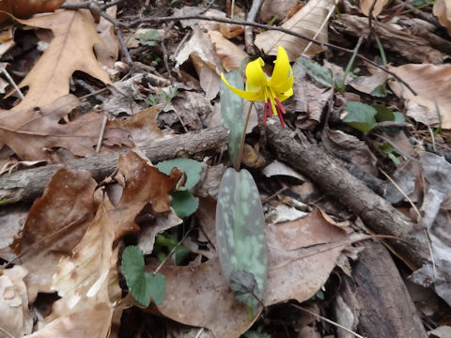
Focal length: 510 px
(1) From the image, estimate how long the fallen branch at 226,22 really is. Answer in mm.
Solution: Roughly 339mm.
(2) In this image, which is closer: the fallen branch at 226,22 or the curled dry leaf at 55,225?
Solution: The nearer one is the curled dry leaf.
(3) Looking at the picture, what's the actual width of the oak leaf at 62,57 in mm?
Solution: I'd put it at 96mm.
(4) Estimate the green leaf at 241,234's real width, not how big it looks in the image. Answer in mm.
Solution: roughly 32mm
(5) What's the camera's distance to the oak leaf at 62,57 in mm?
Solution: Somewhere near 430mm.
